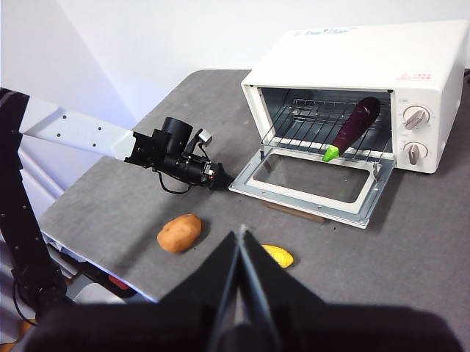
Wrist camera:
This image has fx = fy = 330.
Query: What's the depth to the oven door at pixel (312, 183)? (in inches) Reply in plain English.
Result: Looking through the camera, the oven door at pixel (312, 183) is about 27.4 in away.
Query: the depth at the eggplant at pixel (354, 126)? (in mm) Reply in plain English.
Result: The camera is separated from the eggplant at pixel (354, 126) by 606 mm.
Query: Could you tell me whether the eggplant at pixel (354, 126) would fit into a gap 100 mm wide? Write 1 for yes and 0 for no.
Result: 1
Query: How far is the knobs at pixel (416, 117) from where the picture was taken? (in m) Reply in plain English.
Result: The distance from the camera to the knobs at pixel (416, 117) is 0.510 m.
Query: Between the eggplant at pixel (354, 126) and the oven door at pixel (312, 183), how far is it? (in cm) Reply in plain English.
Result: The segment joining the oven door at pixel (312, 183) and the eggplant at pixel (354, 126) has a length of 15.1 cm.
